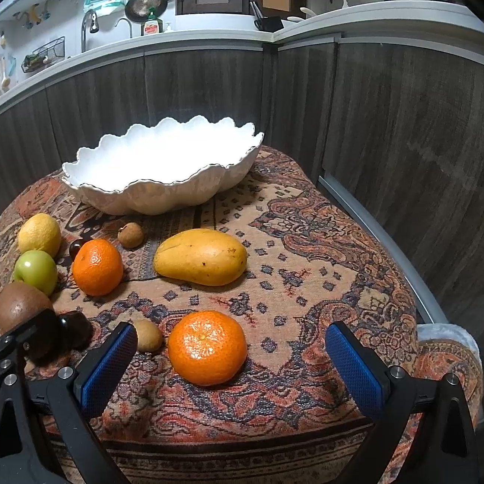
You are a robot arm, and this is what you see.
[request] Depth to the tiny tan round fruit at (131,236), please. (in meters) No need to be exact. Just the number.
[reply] 0.21
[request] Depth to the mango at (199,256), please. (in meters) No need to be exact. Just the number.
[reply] 0.16
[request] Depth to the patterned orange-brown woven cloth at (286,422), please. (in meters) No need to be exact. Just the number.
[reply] 0.11
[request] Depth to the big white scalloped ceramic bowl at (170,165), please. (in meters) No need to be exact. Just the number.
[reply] 0.35
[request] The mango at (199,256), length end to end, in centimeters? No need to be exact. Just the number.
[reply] 7
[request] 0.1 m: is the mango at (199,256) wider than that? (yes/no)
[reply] No
